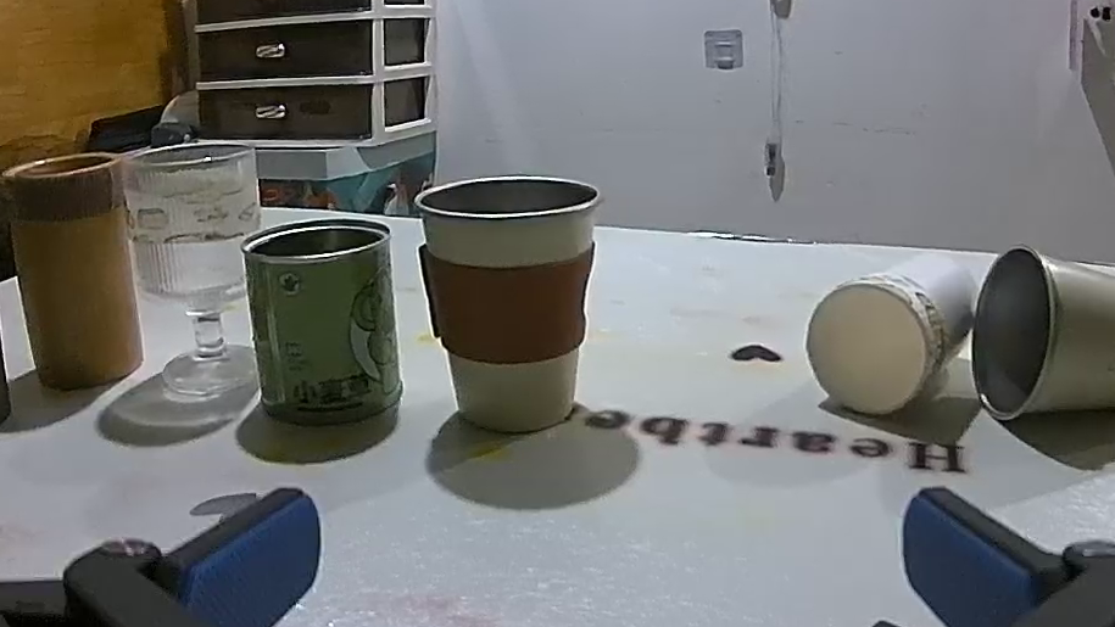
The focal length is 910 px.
<question>what is distance of the white cup at (x=880, y=341) to the camera
I need it in centimetres.</question>
<answer>39.8</answer>
<question>How wide is the white cup at (x=880, y=341), for grasping purposes (centimetres)?</question>
<answer>5.8</answer>
<question>How far apart, point to point, are the metal cup at (x=318, y=280) and the white cup at (x=880, y=341) (centimetres)?</question>
<answer>25.3</answer>
